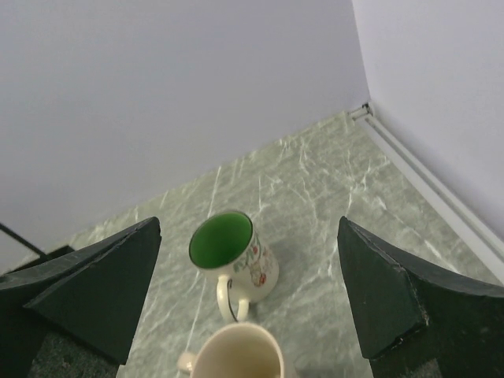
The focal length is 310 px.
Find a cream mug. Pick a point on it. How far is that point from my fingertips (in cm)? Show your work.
Where the fingertips would meet: pixel (247, 226), depth ≈ 14.9 cm
Cream mug: pixel (226, 248), depth ≈ 49.6 cm
Ahead = object depth - fingertip depth = 49.6 - 14.9 = 34.7 cm
Right of the fingertips ≈ -4.5 cm
Down from the fingertips ≈ 7.9 cm
Distance = √(ahead² + right² + down²) = √(34.7² + (-4.5)² + 7.9²) = 35.9 cm
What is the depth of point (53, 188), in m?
0.732
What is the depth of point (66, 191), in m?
0.742
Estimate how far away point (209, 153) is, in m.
0.745
